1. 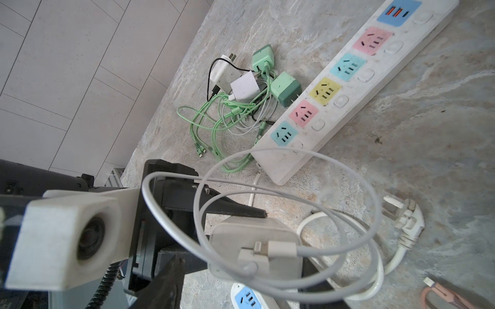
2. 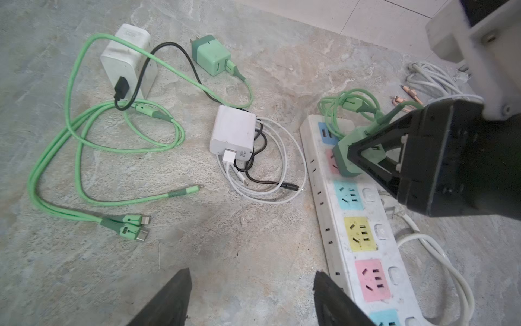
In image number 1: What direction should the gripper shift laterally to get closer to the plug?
right
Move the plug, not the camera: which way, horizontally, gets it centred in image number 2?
left
